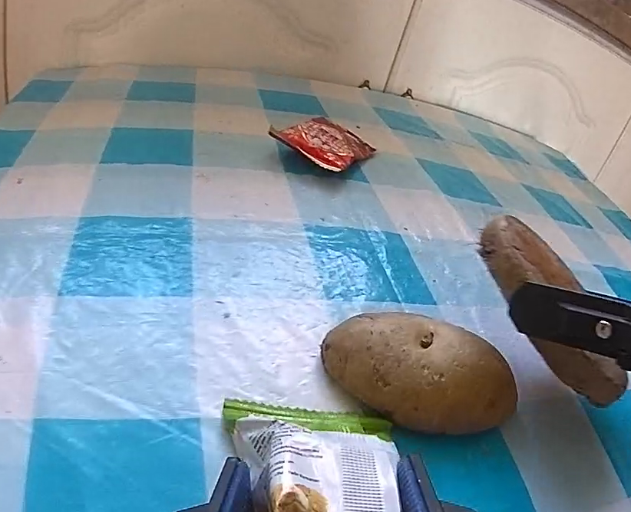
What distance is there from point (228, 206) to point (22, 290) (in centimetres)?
11.2

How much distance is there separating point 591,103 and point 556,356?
0.573 meters

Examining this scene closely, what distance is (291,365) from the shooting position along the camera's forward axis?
0.165 m

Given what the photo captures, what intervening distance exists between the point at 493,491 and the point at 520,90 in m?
0.533

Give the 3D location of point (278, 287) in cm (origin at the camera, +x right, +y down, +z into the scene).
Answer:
(-1.6, 1.3, 19.9)

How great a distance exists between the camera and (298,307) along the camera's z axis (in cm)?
19.1

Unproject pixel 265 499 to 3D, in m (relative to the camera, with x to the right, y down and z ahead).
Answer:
(-0.012, 0.056, 0.099)

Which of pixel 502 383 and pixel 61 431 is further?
pixel 502 383

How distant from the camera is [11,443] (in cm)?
11.3

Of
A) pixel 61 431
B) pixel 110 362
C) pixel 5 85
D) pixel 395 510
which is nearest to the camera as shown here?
pixel 395 510

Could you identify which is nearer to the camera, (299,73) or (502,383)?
(502,383)

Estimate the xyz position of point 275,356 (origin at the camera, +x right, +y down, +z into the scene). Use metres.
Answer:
(-0.015, 0.036, 0.167)

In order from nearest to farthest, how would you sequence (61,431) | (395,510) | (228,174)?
(395,510) → (61,431) → (228,174)

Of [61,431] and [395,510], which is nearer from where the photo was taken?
[395,510]

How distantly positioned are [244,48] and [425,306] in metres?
0.350

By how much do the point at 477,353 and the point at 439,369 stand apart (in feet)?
0.059

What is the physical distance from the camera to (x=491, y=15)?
0.463 meters

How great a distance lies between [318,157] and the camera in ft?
0.937

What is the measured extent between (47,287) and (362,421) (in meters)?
0.134

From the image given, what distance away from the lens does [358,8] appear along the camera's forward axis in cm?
43.7

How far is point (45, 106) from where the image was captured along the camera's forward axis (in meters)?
0.313

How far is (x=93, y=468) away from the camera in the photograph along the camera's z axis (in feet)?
0.379

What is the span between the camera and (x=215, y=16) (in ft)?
1.349
